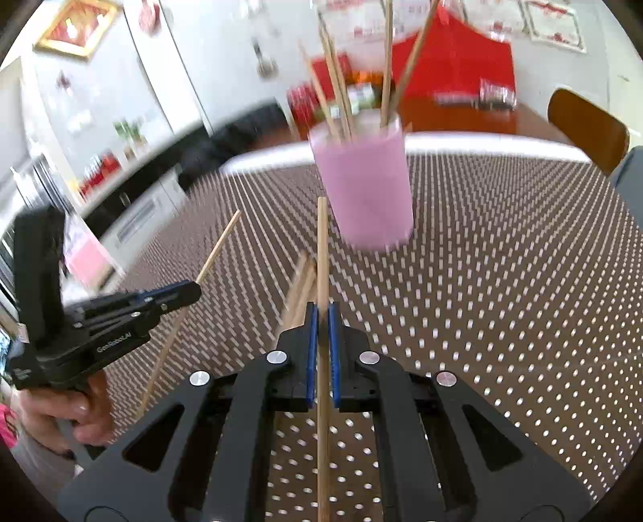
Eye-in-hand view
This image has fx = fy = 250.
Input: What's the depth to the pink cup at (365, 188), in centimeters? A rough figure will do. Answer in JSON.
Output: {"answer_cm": 19}
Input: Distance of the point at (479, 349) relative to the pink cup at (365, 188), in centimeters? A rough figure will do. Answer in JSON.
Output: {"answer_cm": 15}
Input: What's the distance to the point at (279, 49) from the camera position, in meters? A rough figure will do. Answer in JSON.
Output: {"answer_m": 0.80}
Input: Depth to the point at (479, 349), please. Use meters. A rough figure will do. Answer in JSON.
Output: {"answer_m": 0.14}
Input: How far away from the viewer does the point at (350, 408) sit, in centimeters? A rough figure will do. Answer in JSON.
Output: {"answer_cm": 6}
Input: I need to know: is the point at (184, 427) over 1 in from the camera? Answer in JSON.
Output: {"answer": true}
